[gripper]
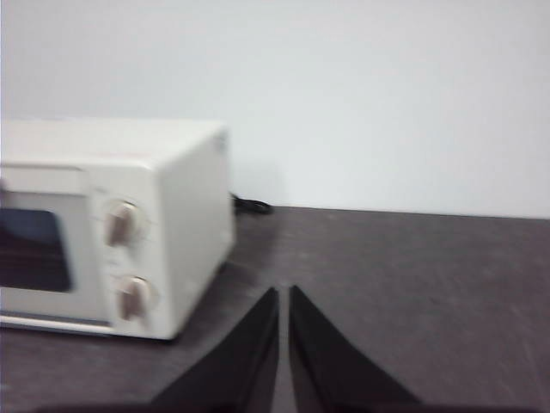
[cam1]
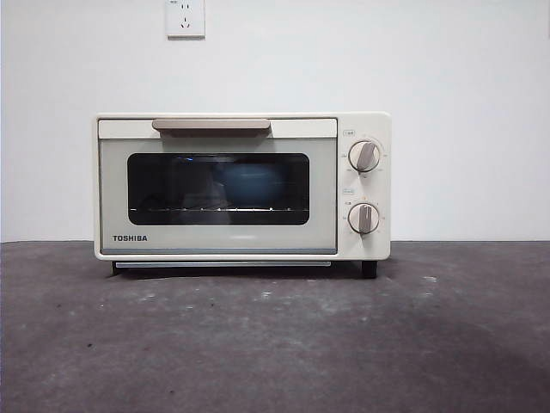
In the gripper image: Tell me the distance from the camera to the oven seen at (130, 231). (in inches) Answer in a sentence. Its depth is about 13.2 inches.
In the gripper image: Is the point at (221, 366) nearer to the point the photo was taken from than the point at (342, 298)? Yes
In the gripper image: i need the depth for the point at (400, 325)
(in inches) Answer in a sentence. It's about 17.2 inches away.
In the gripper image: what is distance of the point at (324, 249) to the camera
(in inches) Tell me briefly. Close to 23.8 inches.
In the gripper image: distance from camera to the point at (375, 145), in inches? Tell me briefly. Somewhere near 27.4 inches.
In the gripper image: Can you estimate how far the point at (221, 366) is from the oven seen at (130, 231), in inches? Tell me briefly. Somewhere around 11.2 inches.
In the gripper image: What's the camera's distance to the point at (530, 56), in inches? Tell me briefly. Looks like 24.1 inches.
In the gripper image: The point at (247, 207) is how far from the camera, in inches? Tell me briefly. 29.5 inches.
